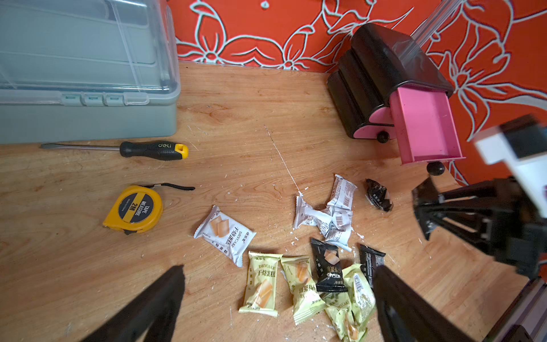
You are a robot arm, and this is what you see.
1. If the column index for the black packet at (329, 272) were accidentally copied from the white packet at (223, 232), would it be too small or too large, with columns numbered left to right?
too small
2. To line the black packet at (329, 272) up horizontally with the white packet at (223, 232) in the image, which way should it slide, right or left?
left
